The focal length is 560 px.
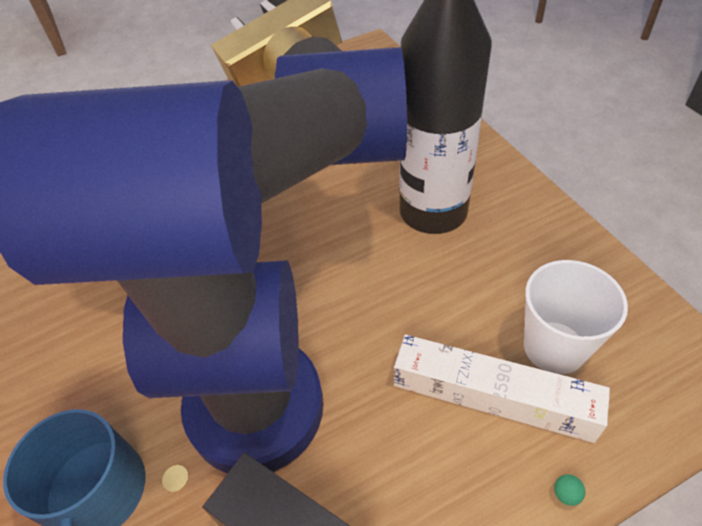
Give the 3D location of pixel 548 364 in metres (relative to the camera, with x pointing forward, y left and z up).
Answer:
(0.561, -0.196, -0.101)

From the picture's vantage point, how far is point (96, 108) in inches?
10.67

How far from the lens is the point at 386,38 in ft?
3.268

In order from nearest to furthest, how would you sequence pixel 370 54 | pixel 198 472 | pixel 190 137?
1. pixel 190 137
2. pixel 370 54
3. pixel 198 472

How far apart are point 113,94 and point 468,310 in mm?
451

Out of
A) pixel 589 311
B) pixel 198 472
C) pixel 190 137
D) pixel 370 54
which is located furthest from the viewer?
pixel 589 311

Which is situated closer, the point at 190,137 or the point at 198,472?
the point at 190,137

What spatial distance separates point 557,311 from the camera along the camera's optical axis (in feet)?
1.956

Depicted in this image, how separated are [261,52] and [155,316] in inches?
13.57

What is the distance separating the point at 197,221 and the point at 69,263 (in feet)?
0.235

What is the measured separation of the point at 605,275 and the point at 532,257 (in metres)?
0.137

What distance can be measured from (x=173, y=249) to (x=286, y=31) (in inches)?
14.91

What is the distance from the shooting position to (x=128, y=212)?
0.262 m

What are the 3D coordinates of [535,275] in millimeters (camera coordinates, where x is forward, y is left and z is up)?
(543, -178, -12)

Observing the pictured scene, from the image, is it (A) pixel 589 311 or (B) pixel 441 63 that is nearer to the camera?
(B) pixel 441 63

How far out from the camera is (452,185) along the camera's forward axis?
641mm

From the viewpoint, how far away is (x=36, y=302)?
675 mm

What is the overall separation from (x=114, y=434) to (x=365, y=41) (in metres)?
0.773

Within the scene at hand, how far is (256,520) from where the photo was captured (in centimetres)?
42.8

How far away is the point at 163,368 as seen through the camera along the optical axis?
40.5 cm

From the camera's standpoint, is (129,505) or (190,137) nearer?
(190,137)

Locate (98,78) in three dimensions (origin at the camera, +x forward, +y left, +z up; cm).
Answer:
(210.4, 94.0, 68.8)

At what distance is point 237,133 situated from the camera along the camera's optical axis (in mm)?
301
